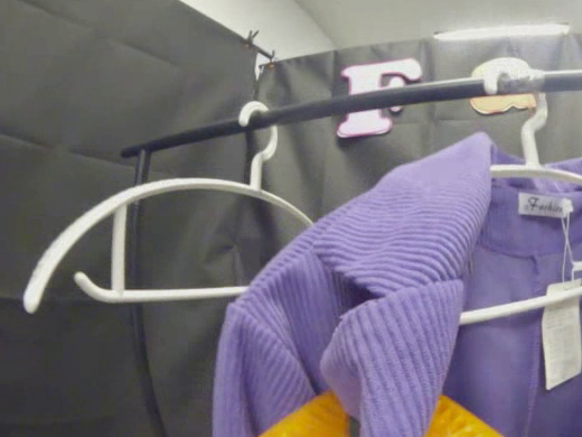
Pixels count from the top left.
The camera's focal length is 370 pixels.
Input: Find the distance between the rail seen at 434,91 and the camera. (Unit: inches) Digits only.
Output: 11.1
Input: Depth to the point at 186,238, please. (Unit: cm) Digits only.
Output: 127.2
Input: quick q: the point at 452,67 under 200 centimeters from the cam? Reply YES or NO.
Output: YES
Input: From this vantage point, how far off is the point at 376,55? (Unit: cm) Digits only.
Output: 137.0
